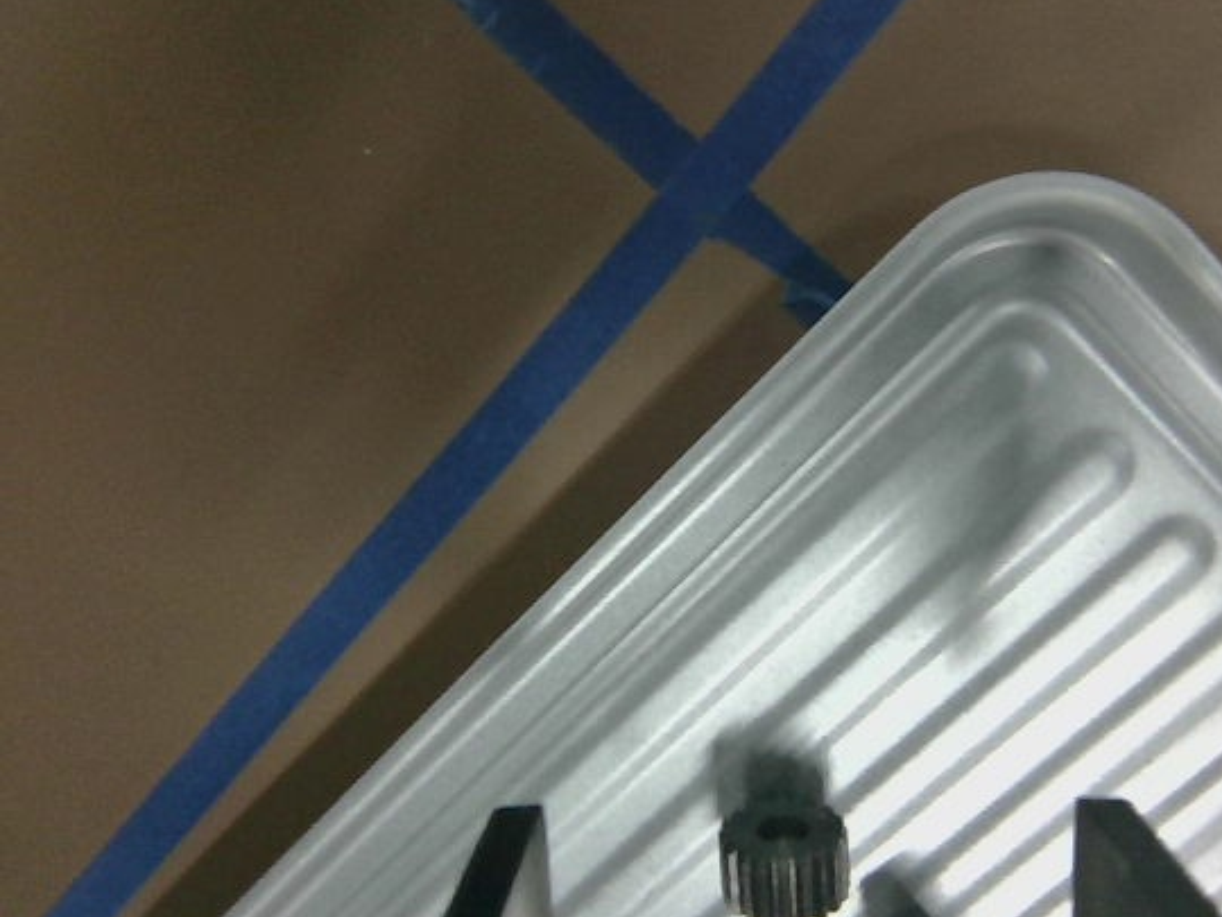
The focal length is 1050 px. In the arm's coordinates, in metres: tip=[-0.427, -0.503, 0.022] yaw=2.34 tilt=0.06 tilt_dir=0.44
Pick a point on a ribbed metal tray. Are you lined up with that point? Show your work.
Ribbed metal tray: pixel (1044, 537)
Spot straight below the gripper: (798, 765)
Error right in the image: about 0.041 m
Error up in the image: about 0.041 m
Image right, in the arm's axes = (cos(yaw), sin(yaw)) = (cos(2.34), sin(2.34)) = (-0.696, 0.718)
Image up, in the arm's axes = (-sin(yaw), cos(yaw)) = (-0.718, -0.696)
Move = error right * image right + error up * image up = 0.041 * (-0.696, 0.718) + 0.041 * (-0.718, -0.696) = (-0.058, 0.001) m
Goal = tip + move = (-0.427, -0.503) + (-0.058, 0.001) = (-0.485, -0.502) m
Distance to move = sqrt((-0.058)^2 + 0.001^2) = 0.058 m
Lined up (within 0.02 m)? 0.058 >= 0.02, so no
